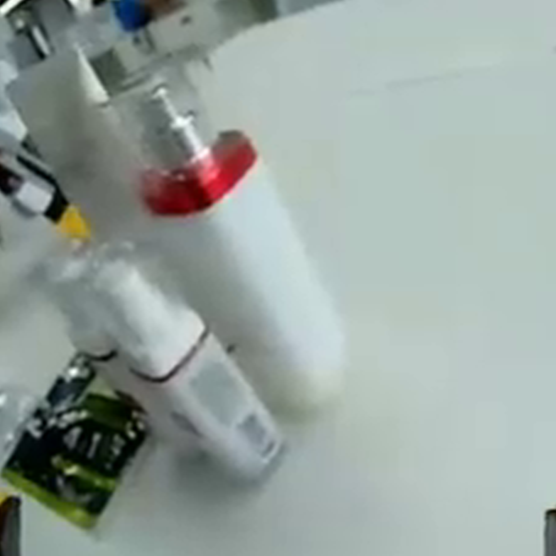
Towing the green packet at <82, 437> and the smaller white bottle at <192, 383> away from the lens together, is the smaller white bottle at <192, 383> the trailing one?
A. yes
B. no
A.
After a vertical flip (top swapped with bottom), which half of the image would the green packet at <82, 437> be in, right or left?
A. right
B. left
B.
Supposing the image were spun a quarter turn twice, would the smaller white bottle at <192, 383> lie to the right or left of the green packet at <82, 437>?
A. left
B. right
A.
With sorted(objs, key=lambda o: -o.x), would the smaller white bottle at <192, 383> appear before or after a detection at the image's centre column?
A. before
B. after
B.
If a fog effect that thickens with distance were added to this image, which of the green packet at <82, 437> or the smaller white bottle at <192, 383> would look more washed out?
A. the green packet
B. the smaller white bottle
A.
